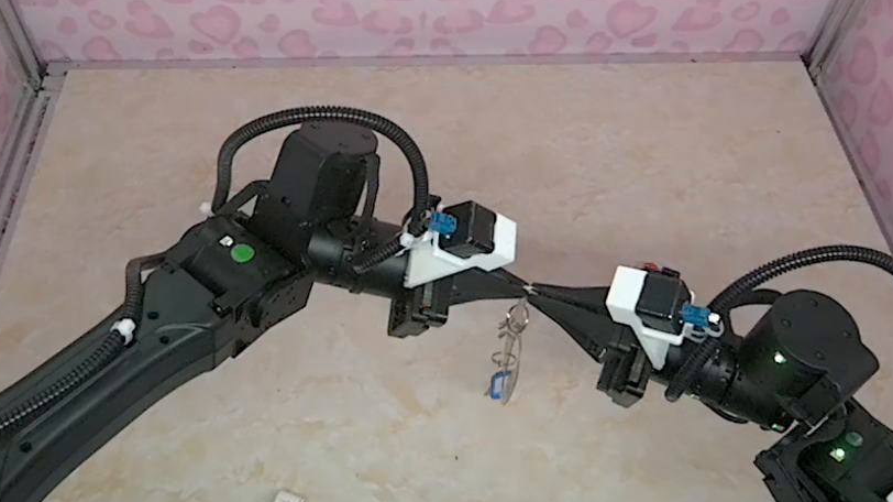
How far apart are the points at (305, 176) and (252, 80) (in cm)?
68.0
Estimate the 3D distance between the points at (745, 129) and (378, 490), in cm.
69.9
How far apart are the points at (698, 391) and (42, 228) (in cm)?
81.3
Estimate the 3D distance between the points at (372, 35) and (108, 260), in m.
0.49
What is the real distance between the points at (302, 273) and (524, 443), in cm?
44.2
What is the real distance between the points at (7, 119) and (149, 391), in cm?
84.9
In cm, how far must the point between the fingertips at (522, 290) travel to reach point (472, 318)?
5.1
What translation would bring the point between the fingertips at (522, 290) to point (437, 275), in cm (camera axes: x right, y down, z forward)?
-7.3, -2.4, -7.2
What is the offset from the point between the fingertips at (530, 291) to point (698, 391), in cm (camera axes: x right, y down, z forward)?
11.5, 6.4, -5.3
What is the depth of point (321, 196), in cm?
56.9
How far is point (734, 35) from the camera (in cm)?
123.6
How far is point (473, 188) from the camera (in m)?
1.09
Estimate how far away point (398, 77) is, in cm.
121.3
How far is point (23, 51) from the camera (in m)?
1.21
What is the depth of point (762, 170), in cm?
110.1
